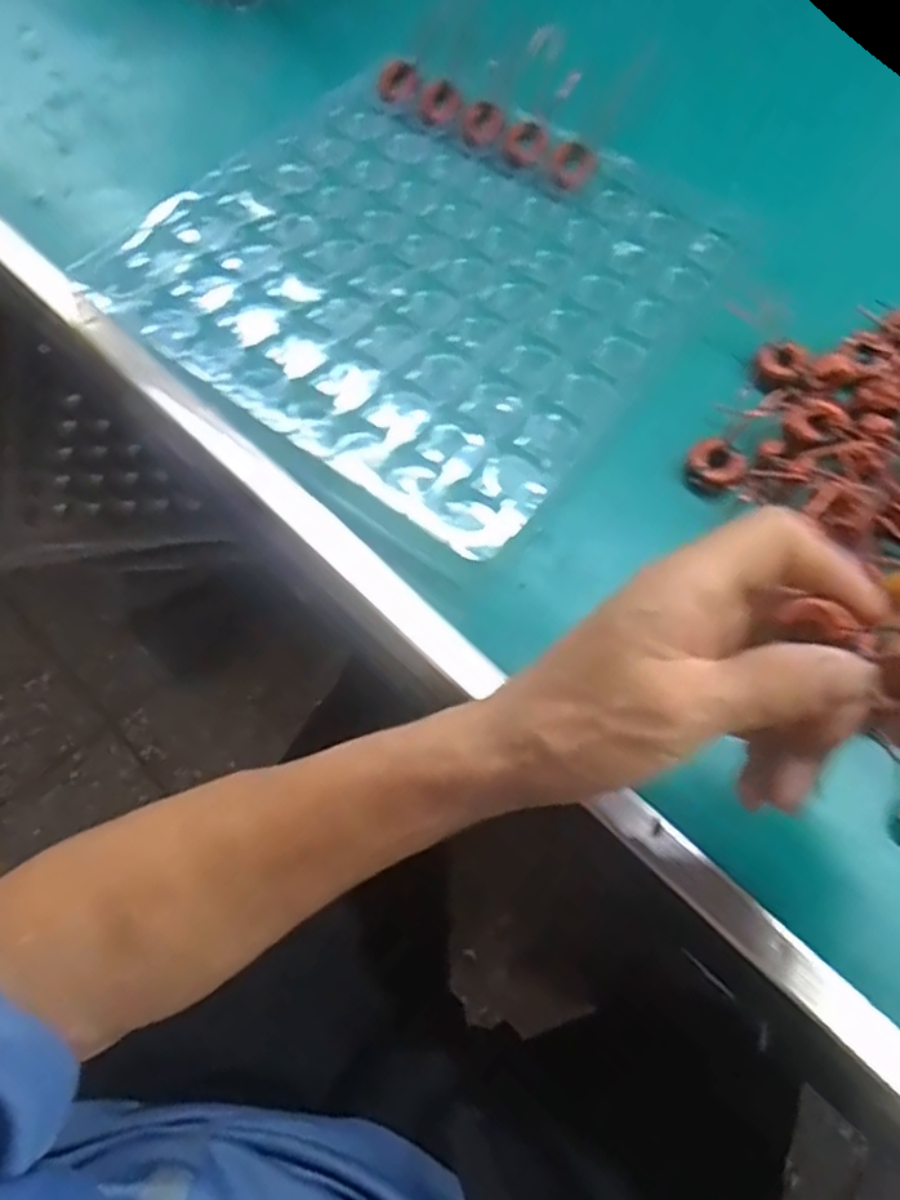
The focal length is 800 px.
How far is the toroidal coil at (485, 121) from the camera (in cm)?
51.5
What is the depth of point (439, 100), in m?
0.517
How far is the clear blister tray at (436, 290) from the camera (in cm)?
45.7
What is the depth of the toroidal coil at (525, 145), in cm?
49.7
